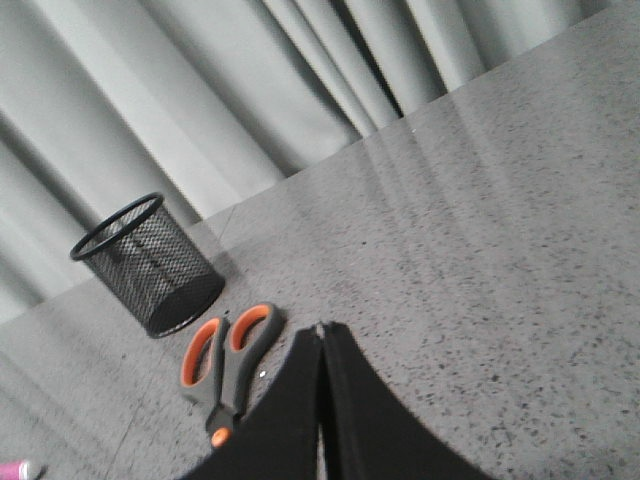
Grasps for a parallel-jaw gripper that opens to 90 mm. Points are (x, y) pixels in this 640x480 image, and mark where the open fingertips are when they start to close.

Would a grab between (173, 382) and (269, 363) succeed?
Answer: Yes

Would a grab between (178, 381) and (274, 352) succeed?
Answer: Yes

